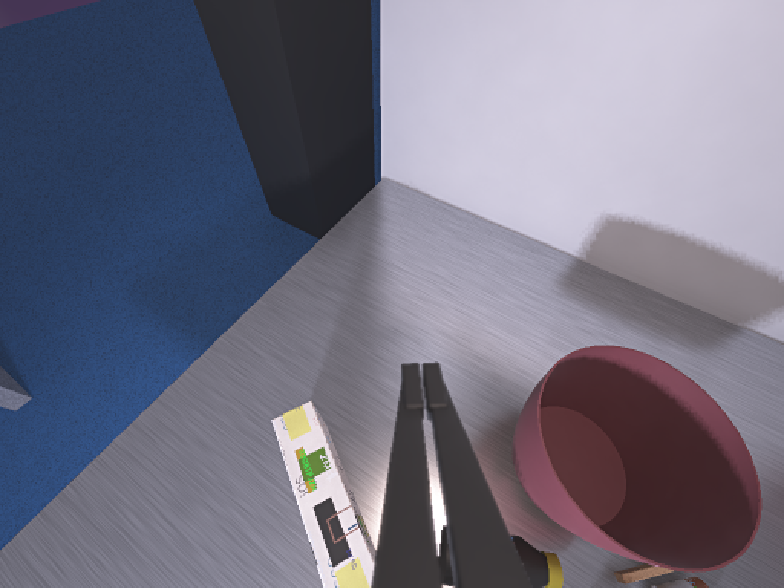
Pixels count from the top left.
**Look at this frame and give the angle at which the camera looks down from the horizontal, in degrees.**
56 degrees.

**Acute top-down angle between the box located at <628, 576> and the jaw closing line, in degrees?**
8 degrees.

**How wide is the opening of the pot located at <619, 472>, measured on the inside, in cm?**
18.4 centimeters.

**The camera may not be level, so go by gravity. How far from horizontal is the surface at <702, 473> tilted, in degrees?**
83 degrees.

